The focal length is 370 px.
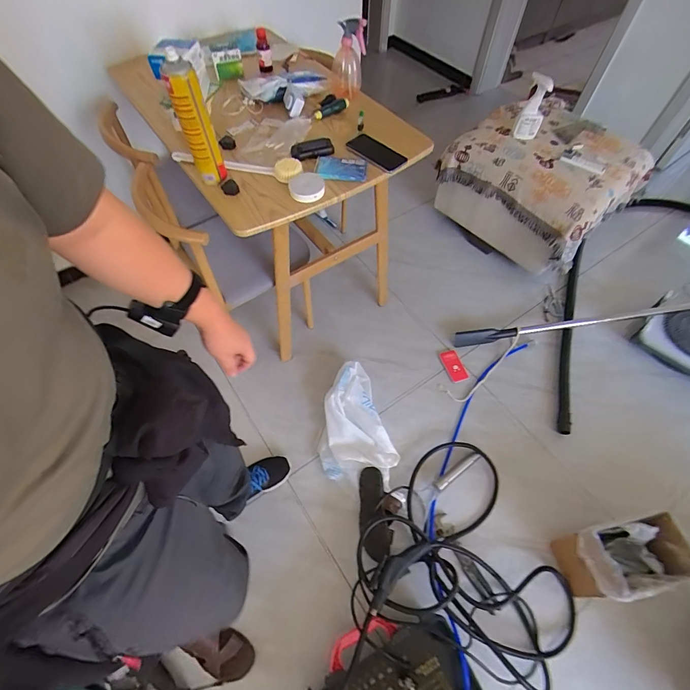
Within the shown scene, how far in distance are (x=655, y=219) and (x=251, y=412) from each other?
235.1 cm

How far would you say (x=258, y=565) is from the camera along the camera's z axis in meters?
1.067

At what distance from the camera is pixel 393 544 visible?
1082 millimetres

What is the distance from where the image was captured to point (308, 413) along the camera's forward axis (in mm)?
1332

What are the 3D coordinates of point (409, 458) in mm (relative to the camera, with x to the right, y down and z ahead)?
(219, 381, 1233)

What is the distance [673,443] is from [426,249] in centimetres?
123.4

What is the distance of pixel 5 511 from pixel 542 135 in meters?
2.064

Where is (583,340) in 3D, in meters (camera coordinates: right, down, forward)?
(0.949, -0.017, 1.456)

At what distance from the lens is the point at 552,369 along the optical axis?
4.674 ft

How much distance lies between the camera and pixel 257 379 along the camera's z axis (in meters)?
1.404

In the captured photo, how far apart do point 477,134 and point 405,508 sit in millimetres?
1571

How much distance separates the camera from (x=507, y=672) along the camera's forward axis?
0.878 meters

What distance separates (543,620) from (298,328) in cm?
122.5

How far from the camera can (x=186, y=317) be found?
0.528 m

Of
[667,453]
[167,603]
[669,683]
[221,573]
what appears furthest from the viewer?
[667,453]

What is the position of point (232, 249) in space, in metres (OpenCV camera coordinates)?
(-0.334, -0.285, 1.085)

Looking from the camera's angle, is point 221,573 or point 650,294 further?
point 650,294

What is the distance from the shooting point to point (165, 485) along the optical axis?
1.433ft

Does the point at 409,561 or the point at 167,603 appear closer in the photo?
the point at 167,603

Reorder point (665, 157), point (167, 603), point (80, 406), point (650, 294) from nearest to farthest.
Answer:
point (80, 406), point (167, 603), point (650, 294), point (665, 157)

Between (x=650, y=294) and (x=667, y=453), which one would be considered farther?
(x=650, y=294)

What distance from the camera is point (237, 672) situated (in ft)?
3.097

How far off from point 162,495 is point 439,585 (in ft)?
2.857
